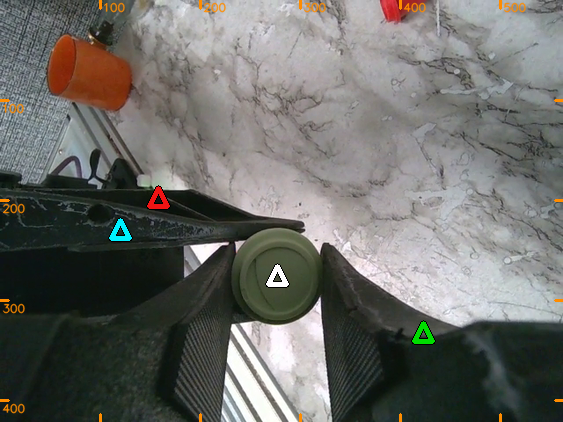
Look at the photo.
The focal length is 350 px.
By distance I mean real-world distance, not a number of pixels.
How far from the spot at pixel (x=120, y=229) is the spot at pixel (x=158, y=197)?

Roughly 3.5 cm

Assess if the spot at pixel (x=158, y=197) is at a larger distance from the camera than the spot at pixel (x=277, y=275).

Yes

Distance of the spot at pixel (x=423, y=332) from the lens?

Roughly 6.1 cm

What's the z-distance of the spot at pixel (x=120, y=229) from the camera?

Roughly 13.2 cm

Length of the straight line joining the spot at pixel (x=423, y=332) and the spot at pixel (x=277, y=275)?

Roughly 7.3 cm

